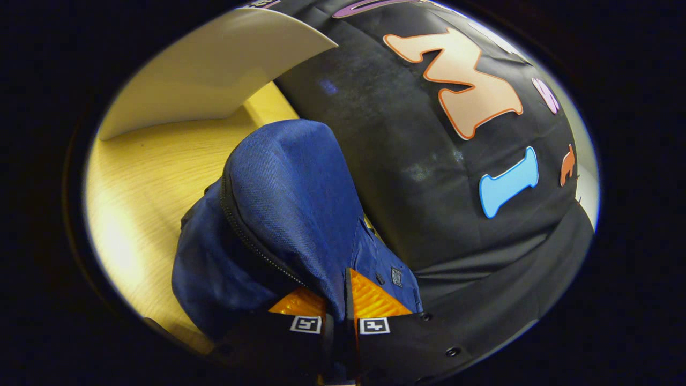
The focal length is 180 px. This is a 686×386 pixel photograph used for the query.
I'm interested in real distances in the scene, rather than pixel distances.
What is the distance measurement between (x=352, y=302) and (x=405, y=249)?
478 mm

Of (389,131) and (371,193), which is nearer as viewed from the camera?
(389,131)

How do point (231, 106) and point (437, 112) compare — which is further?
point (437, 112)

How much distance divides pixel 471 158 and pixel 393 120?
0.771 feet

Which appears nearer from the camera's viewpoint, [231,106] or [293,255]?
[293,255]

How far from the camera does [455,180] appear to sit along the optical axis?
38.3 centimetres

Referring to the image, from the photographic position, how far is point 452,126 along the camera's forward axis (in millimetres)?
324

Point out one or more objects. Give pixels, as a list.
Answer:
- pale wooden worktop (144, 177)
- blue schoolbag (289, 203)

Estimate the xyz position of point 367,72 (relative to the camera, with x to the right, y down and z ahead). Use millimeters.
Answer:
(59, -349, 308)

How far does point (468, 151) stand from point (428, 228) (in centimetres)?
27.5

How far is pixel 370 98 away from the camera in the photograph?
34.5 cm

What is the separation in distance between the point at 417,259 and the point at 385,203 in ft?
0.88

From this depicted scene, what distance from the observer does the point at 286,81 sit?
36.0 centimetres

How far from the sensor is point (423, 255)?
0.51 meters

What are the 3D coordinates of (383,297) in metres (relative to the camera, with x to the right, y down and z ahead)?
(0.027, 0.076, 0.095)

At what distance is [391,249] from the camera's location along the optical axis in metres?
0.53

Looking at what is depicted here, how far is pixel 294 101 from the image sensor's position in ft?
1.27

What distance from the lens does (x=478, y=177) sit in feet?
1.18
